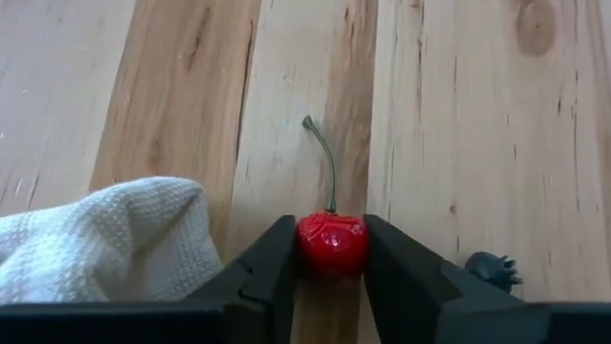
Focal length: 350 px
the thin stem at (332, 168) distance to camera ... 115 millimeters
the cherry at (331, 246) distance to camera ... 93 millimeters
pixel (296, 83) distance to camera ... 120 millimeters
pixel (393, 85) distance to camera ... 124 millimeters
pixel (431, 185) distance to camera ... 118 millimeters
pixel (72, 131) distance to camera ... 107 millimeters
